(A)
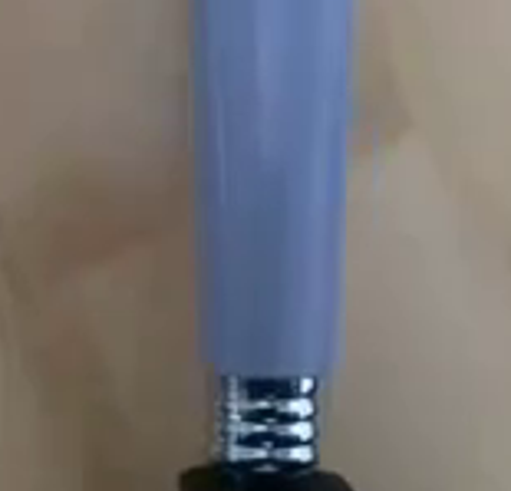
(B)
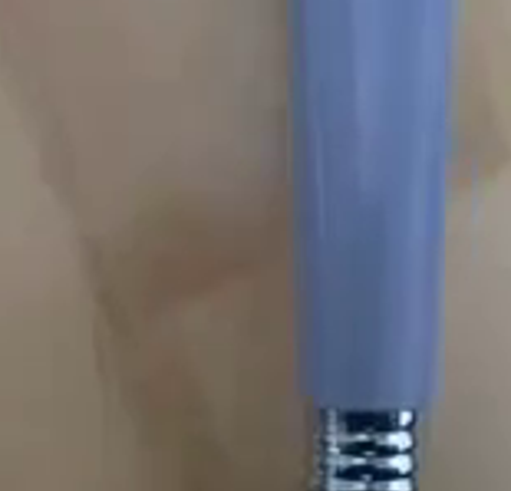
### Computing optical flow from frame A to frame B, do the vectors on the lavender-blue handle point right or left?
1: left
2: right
2

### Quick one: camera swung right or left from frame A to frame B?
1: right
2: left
2

